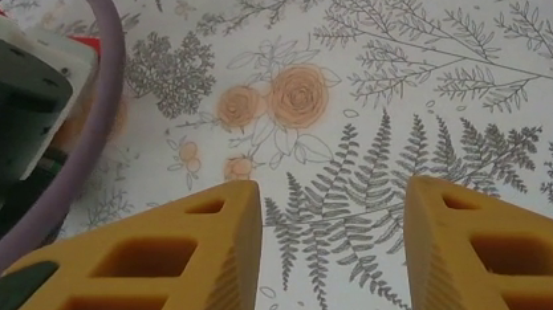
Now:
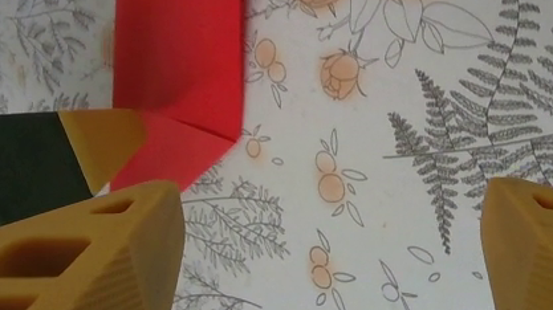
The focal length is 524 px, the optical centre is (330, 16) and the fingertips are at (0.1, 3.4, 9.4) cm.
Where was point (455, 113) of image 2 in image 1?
[305, 200]
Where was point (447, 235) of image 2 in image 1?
[287, 277]
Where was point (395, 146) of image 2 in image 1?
[265, 219]
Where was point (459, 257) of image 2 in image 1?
[291, 293]
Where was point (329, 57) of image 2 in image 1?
[233, 159]
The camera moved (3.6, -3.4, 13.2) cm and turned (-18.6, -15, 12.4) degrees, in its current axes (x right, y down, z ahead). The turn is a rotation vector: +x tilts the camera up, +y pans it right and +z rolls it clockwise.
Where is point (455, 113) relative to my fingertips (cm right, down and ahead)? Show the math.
Match in image 1: (305, 200)
Lens distortion: small
Corrected for the turn = (305, 200) rotated by (18.6, 15, -12.4) degrees = (463, 12)
Parallax in y = 12 - 113 = -101 px
Pixels from centre = 12 - 16 = -4 px
Depth = (focal length * move down - pixels from centre * move ahead) / parallax = (524 * (-3.4) - (-4) * 13.2) / (-101) = (-1781.6 - (-52.8)) / (-101) = -1728.8 / (-101) = 17.1 cm
Right of the camera = (x - centre x) * depth / focal length = (455 - 330) * 17.1 / 524 = 4.1 cm
Down from the camera = (y - centre y) * depth / focal length = (113 - 16) * 17.1 / 524 = 3.2 cm
Offset = (right, down, depth) - fingertips = (4.1, 3.2, 17.1) - (0.1, 3.4, 9.4) = (4.0, -0.2, 7.7) cm
Is that point where the fingertips would close? no
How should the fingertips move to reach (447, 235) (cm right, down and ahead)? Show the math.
Match in image 1: (287, 277)
Lens distortion: small
Corrected for the turn = (287, 277) rotated by (18.6, 15, -12.4) degrees = (459, 81)
Parallax in y = 81 - 235 = -154 px
Pixels from centre = 81 - 16 = 65 px
Depth = (focal length * move down - pixels from centre * move ahead) / parallax = (524 * (-3.4) - 65 * 13.2) / (-154) = (-1781.6 - 858) / (-154) = -2639.6 / (-154) = 17.1 cm
Right of the camera = (x - centre x) * depth / focal length = (447 - 330) * 17.1 / 524 = 3.8 cm
Down from the camera = (y - centre y) * depth / focal length = (235 - 16) * 17.1 / 524 = 7.1 cm
Offset = (right, down, depth) - fingertips = (3.8, 7.1, 17.1) - (0.1, 3.4, 9.4) = (3.7, 3.7, 7.7) cm
Is that point where the fingertips would close? no
